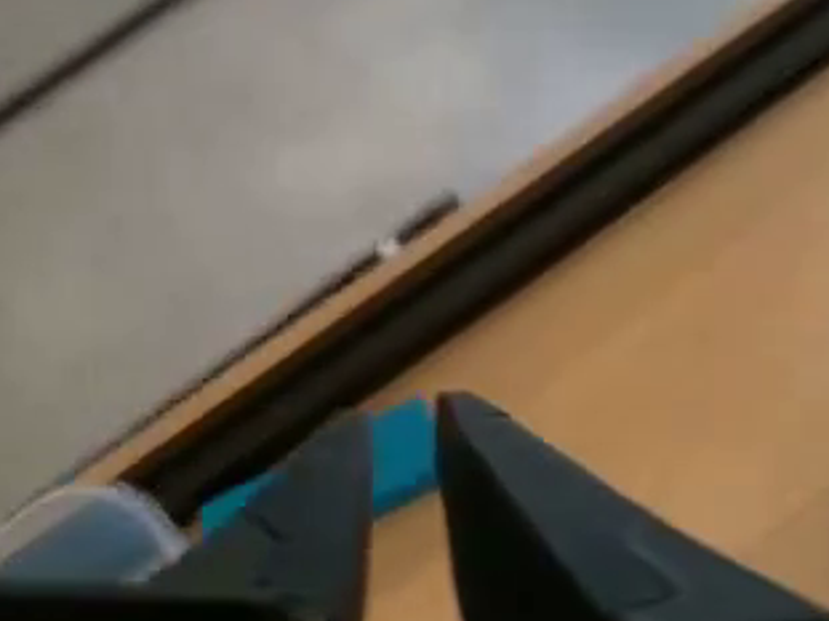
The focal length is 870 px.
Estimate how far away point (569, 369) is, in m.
0.268
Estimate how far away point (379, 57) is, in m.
1.392
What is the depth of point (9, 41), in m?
1.673
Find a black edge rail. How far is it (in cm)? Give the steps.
Pixel: (710, 99)
Edges: (617, 122), (661, 183)
Apparent size = sqrt((661 - 617)**2 + (183 - 122)**2) = 75 px
Actual size ~ 2.4 cm
Distance from the camera = focal length * actual size / apparent size = 870 * 2.4 / 75 = 27.8 cm
